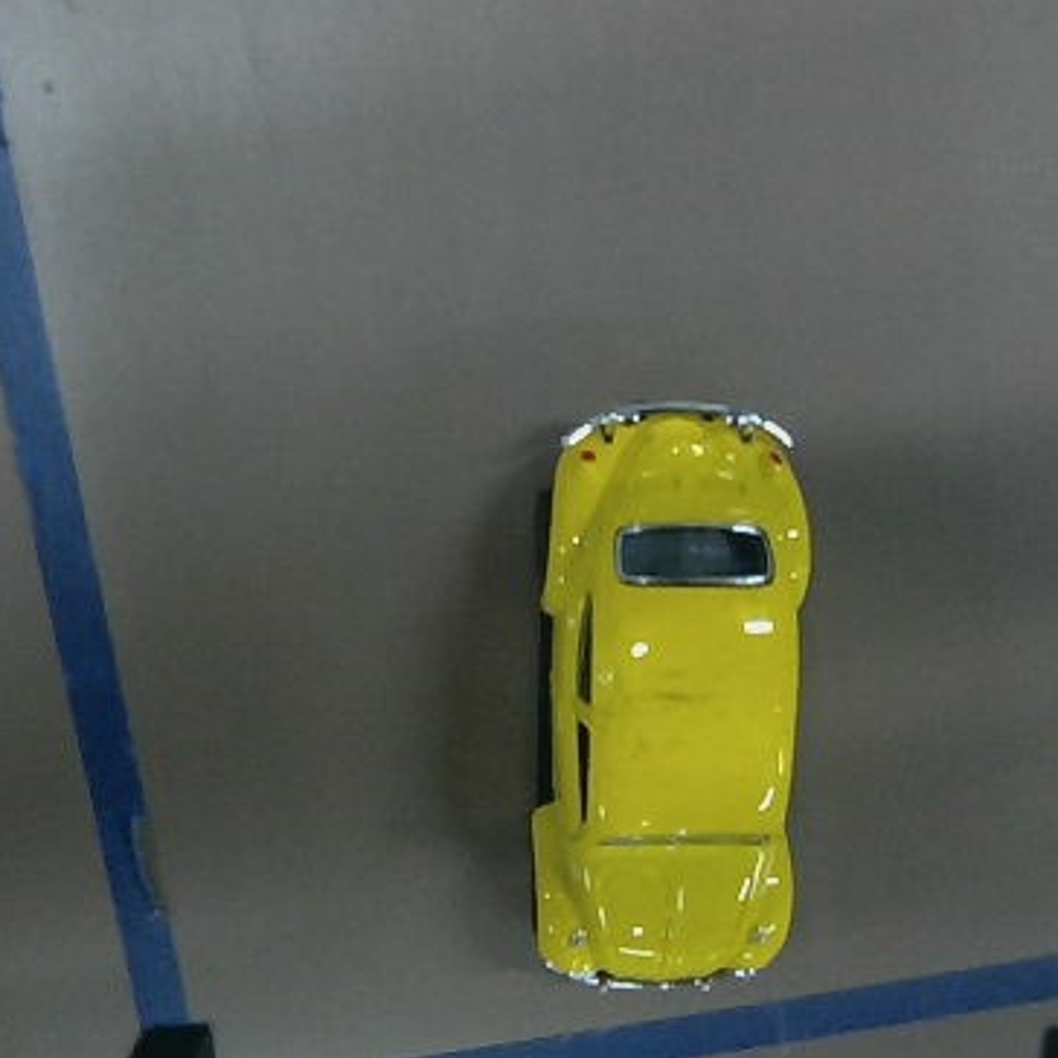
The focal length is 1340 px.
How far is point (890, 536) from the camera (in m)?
0.229
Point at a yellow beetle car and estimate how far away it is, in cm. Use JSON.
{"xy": [681, 536], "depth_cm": 20.1}
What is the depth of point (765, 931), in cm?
21.6
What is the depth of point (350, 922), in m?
0.243
